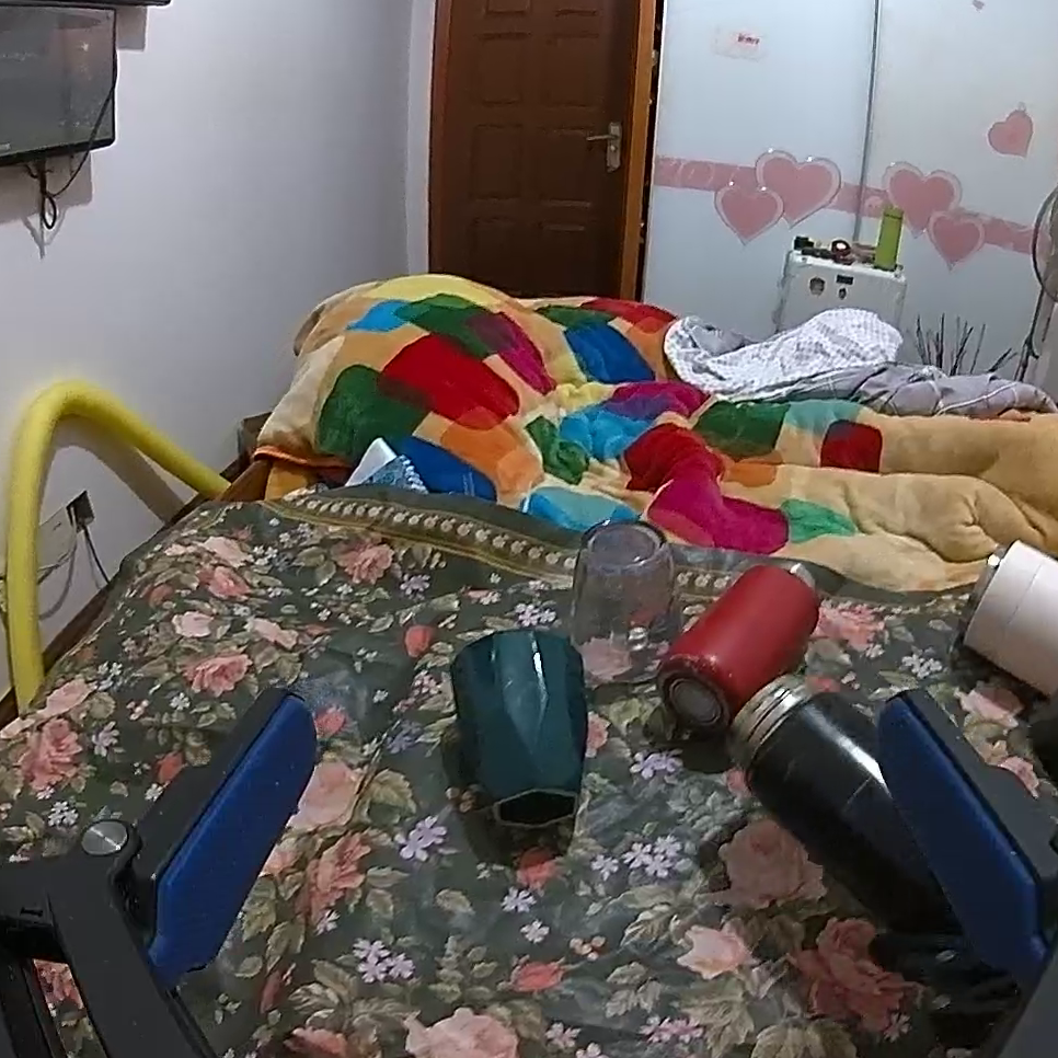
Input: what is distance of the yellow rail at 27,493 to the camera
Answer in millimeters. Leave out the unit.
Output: 870
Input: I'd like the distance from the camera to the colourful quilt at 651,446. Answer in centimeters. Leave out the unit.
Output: 84.6
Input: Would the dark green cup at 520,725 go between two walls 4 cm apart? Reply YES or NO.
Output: NO
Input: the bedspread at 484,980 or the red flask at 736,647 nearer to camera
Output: bedspread
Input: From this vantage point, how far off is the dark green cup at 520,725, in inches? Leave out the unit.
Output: 12.3
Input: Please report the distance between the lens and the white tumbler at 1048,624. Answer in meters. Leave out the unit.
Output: 0.362
